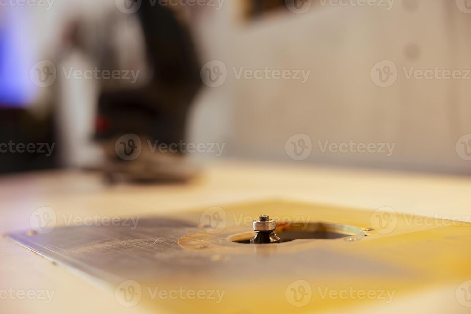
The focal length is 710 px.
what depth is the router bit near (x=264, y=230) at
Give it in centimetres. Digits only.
42.1
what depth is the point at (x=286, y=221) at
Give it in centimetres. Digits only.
47.8
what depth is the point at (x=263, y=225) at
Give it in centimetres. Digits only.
42.1
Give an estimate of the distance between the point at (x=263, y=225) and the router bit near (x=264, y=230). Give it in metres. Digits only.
0.003
